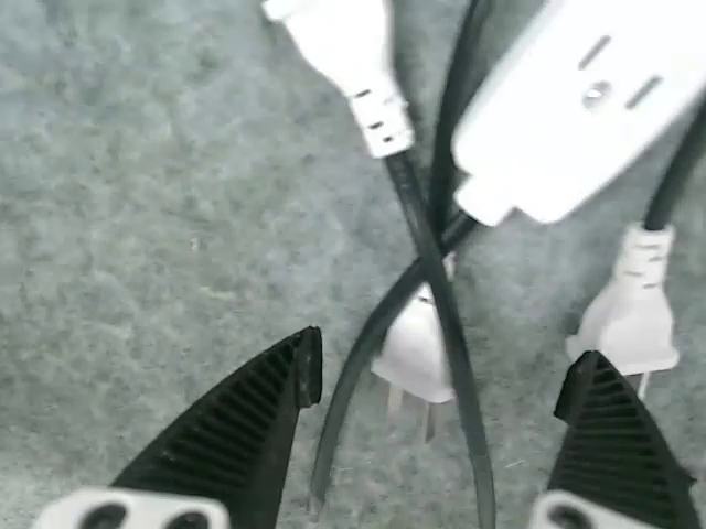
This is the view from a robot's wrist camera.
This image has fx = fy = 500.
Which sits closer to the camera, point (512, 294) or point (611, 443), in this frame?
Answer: point (611, 443)
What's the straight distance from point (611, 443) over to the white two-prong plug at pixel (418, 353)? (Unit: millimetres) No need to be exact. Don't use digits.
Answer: sixty-one millimetres
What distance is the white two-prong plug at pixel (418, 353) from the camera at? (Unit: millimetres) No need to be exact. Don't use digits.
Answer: one hundred forty-three millimetres
